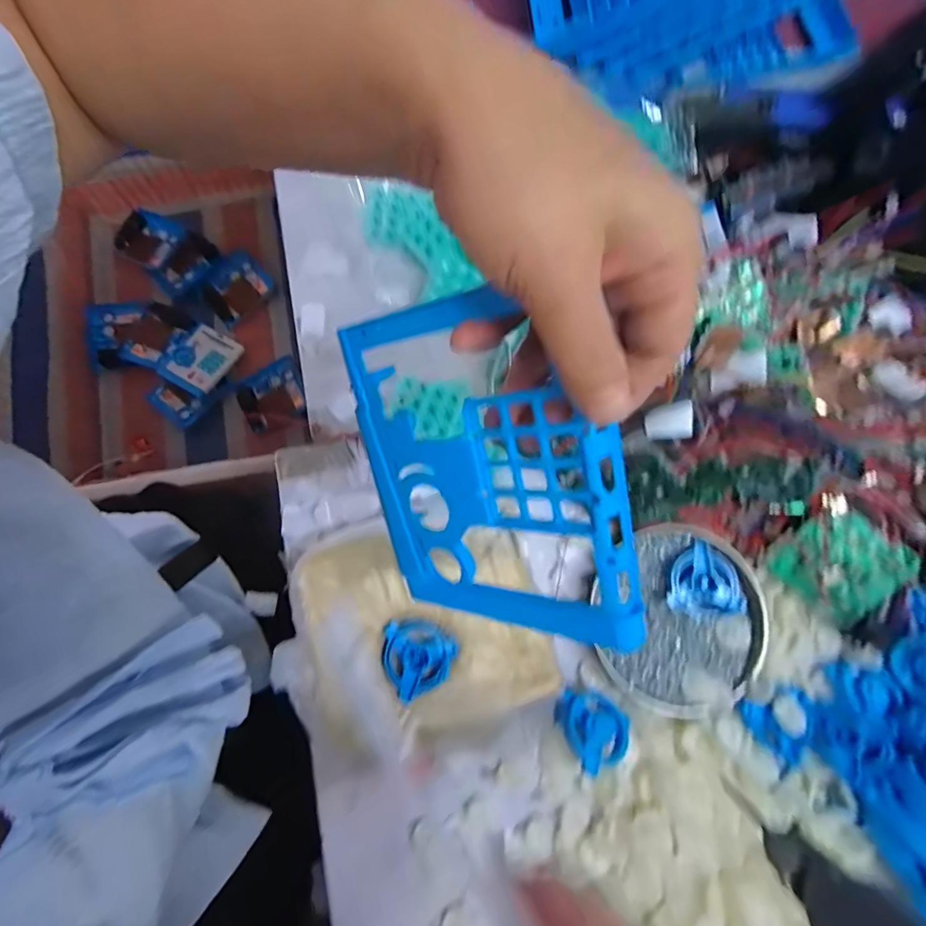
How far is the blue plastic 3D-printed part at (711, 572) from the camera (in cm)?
36.9
